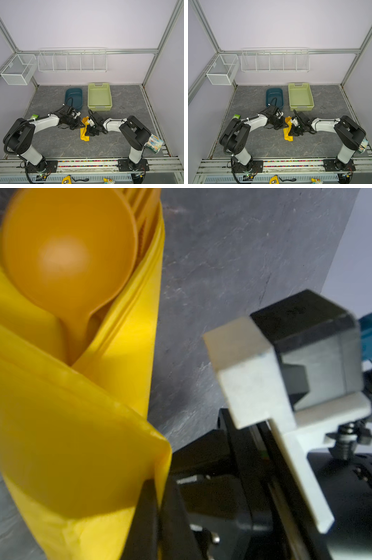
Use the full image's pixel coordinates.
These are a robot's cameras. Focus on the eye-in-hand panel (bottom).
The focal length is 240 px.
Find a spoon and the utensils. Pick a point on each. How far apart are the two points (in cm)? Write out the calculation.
Spoon: at (67, 246), depth ~ 7.2 cm
Utensils: at (81, 302), depth ~ 8.2 cm
Offset in the image plane ~ 1.3 cm
Depth offset = 8.2 - 7.2 = 1.0 cm
Distance = sqrt(offset in the image plane**2 + depth offset**2) = sqrt(1.3**2 + 1.0**2) = 1.6 cm
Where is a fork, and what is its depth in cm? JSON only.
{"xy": [138, 195], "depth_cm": 8.4}
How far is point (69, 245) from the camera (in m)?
0.07
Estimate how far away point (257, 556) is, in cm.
10.8
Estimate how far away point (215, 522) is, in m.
0.11
